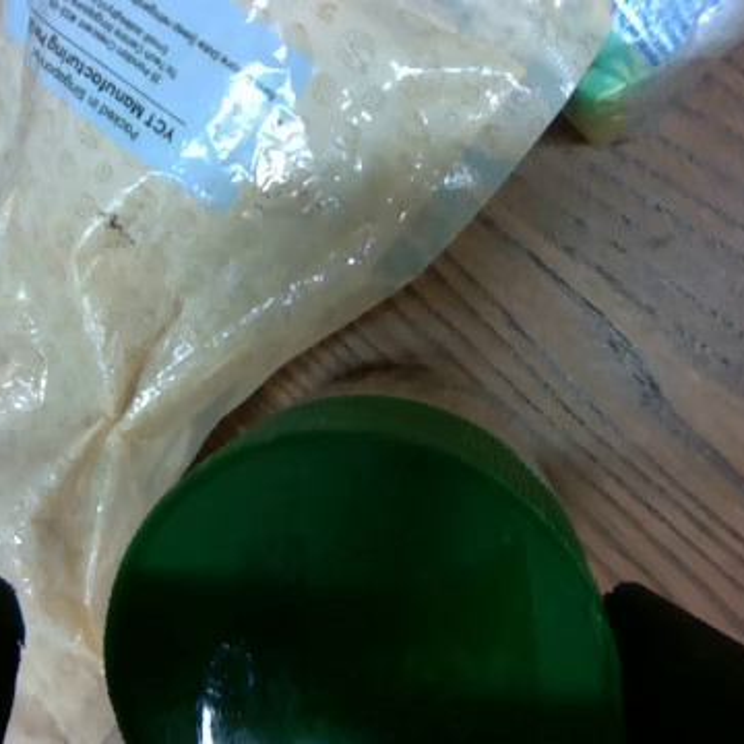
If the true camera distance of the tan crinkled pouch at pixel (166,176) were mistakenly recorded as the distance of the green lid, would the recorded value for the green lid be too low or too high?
Too high
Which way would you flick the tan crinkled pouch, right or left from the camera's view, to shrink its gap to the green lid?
Right
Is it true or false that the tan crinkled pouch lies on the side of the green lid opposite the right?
True
